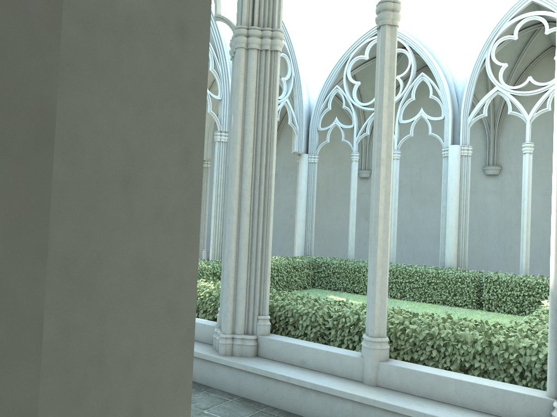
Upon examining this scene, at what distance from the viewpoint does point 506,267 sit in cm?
1556

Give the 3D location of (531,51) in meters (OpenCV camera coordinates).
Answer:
(7.70, -4.80, 14.69)

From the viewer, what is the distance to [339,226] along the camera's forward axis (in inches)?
755

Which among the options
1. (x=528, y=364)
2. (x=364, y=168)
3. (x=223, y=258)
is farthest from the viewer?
(x=364, y=168)

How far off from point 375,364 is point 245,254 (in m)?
1.82

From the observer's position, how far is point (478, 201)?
16165 millimetres

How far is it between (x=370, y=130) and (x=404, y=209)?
3.27 metres

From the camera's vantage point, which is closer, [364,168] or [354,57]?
[354,57]

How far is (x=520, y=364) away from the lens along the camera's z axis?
435cm

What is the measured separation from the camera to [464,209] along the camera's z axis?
12316 mm

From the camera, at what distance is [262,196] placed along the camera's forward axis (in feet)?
17.9

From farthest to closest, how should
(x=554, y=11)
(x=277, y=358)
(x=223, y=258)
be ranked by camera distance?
(x=554, y=11) > (x=223, y=258) > (x=277, y=358)

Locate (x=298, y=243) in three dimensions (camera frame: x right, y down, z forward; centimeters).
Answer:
(63, 108, 1491)

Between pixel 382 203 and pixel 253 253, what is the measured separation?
1.62m

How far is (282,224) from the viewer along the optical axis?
2082cm

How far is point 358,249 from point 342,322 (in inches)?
534

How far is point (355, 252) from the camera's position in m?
18.7

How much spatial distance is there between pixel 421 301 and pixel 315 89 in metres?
7.71

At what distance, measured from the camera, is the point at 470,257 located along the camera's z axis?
638 inches

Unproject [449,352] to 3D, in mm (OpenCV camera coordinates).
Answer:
(1599, 1345, 4508)

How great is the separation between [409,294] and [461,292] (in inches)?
51.0

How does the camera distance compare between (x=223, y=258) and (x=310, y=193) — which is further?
(x=310, y=193)

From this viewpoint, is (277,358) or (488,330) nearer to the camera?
(488,330)
